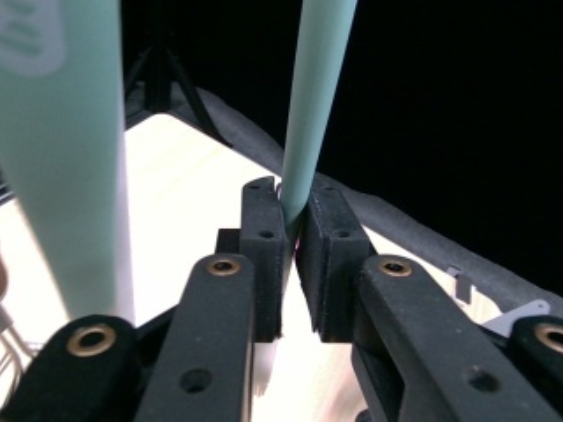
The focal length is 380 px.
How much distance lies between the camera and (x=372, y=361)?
7.7 cm

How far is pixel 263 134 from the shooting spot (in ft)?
5.27

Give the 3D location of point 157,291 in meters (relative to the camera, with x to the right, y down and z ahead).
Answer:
(-0.140, 0.090, 0.424)

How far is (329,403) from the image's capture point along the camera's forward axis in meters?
0.39

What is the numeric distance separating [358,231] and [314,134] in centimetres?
2.3

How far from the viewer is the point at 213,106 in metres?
1.61

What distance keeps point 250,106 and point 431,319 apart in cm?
153.1

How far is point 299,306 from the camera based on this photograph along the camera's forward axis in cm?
45.7

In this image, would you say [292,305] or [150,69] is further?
[150,69]

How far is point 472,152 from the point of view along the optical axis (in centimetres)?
114.1

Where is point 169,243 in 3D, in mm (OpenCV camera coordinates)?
(-139, 41, 469)

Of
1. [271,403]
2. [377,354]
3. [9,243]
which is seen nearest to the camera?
[377,354]

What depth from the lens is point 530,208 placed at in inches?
45.84

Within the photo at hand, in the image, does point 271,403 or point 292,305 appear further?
point 292,305

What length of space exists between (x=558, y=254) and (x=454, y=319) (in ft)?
4.68

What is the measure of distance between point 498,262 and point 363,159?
58.3cm

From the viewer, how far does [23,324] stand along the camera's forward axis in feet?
1.19
